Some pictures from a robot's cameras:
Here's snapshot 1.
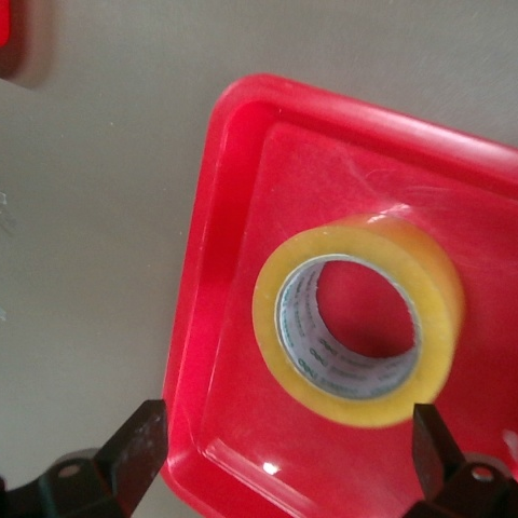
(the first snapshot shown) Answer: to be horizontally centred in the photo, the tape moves left.
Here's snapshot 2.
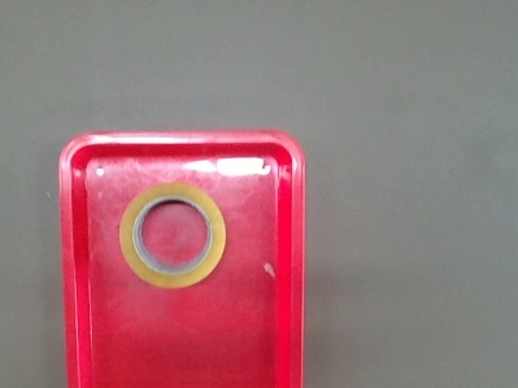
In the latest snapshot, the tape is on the left.
